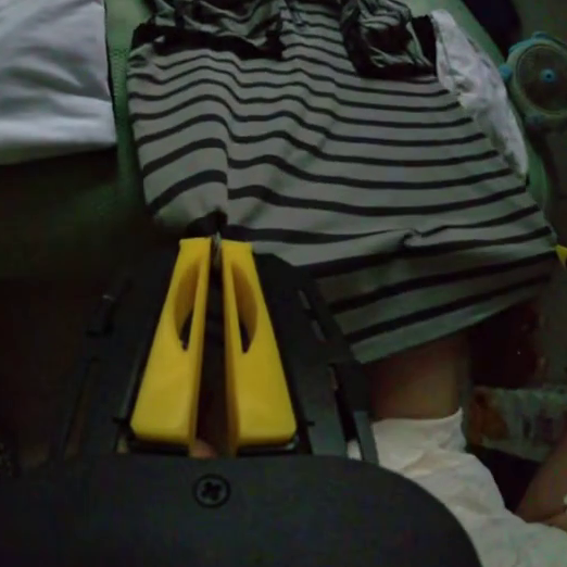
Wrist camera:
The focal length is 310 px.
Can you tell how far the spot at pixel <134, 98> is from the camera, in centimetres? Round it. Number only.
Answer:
27
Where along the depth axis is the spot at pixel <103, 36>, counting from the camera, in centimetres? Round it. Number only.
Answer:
24
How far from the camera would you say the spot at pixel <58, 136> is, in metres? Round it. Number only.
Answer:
0.22
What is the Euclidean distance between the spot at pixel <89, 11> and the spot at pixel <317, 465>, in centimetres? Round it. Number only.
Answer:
45
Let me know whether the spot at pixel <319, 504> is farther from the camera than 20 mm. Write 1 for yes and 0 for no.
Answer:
1
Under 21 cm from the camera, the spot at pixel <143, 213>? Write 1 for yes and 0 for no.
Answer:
0
